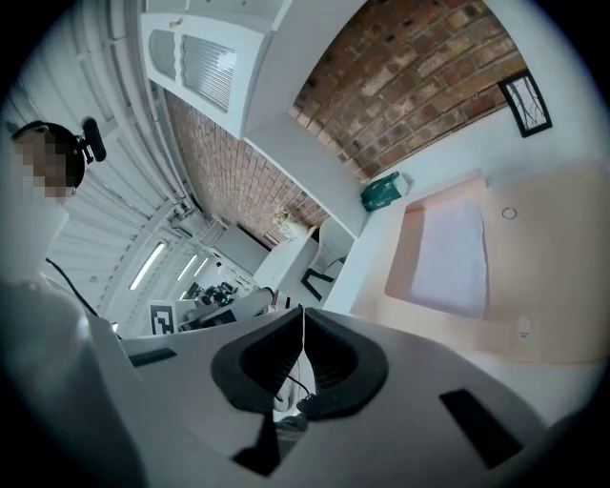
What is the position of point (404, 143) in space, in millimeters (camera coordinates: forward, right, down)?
(407, 359, -353)

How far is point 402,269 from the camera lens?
0.24 m

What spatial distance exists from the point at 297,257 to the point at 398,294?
81.5 centimetres

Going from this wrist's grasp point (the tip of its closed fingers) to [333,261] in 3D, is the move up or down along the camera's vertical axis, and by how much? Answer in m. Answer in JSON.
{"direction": "down", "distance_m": 0.096}

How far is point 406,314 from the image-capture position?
0.17 metres

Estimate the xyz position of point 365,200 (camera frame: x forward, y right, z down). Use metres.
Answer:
(0.521, 0.229, -0.153)

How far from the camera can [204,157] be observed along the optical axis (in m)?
1.17

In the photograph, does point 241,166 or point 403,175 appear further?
point 241,166

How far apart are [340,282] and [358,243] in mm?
151

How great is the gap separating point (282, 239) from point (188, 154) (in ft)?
5.18

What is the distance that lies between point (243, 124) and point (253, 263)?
85.56 inches

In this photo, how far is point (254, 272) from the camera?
2.24 m

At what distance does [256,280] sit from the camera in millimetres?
1534

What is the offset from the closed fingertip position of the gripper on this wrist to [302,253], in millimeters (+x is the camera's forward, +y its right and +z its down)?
(929, -15, 36)

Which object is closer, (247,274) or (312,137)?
(312,137)

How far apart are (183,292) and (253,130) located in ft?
16.20

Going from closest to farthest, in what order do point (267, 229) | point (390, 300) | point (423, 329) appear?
point (423, 329)
point (390, 300)
point (267, 229)

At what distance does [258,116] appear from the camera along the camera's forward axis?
343 mm

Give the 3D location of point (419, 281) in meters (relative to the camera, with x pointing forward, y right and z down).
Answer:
(0.230, 0.218, 0.079)

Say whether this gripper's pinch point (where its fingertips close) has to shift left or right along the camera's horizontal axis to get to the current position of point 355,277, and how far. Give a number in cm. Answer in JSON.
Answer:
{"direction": "right", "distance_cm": 14.8}

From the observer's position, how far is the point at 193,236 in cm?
364.1

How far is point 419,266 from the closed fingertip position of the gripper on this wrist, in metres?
0.28

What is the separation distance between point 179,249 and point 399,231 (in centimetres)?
519.5

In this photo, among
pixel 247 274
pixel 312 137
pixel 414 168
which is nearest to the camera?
pixel 414 168

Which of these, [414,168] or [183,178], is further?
[183,178]

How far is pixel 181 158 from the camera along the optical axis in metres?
1.45

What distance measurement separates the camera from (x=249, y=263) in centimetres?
223.7
